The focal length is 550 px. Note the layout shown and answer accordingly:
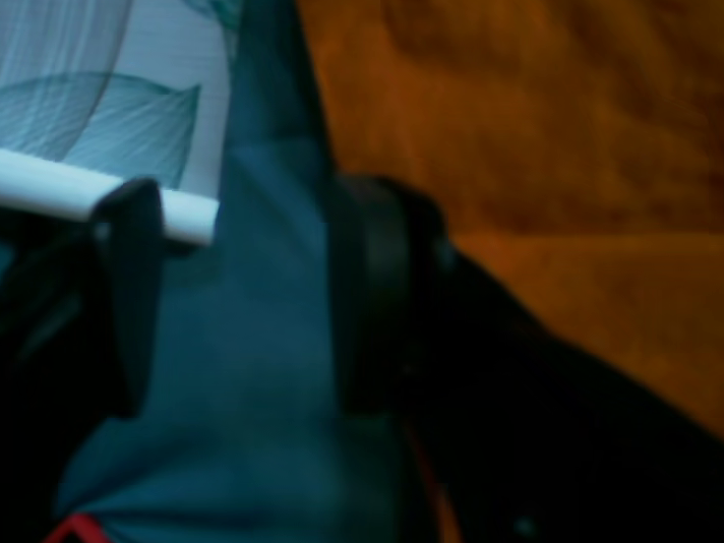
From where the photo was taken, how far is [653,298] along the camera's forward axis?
164 mm

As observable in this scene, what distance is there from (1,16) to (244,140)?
0.10 metres

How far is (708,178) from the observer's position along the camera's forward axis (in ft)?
0.53

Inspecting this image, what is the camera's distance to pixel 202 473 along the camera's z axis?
0.599 feet

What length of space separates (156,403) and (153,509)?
39 mm

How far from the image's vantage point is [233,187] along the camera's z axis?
175mm

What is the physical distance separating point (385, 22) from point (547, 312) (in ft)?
0.31

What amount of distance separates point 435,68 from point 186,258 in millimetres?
96

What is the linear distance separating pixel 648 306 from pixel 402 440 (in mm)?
79

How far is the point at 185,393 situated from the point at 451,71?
0.426 ft

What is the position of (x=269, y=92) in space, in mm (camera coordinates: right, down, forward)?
(-29, -57, 172)

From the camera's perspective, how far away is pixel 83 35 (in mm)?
171

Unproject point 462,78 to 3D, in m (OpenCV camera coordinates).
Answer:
(0.027, -0.054, 0.161)

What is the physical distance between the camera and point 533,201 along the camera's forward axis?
16.5 centimetres

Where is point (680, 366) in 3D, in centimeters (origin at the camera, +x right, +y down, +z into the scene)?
(8.3, 2.5, 16.4)

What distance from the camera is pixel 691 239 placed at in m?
0.16

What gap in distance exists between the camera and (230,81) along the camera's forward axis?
0.17 meters

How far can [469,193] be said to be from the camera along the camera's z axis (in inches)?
6.47
